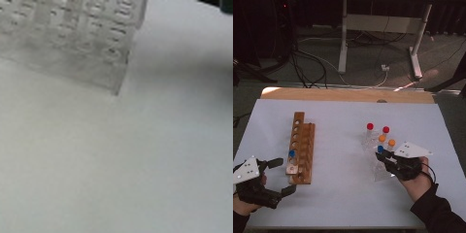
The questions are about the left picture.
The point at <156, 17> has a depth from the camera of 55.4 centimetres.
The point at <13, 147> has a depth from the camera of 28.8 centimetres.
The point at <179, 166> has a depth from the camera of 32.9 centimetres.
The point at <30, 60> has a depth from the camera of 37.4 centimetres.
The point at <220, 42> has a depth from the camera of 54.0 centimetres.
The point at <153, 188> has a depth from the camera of 30.0 centimetres.
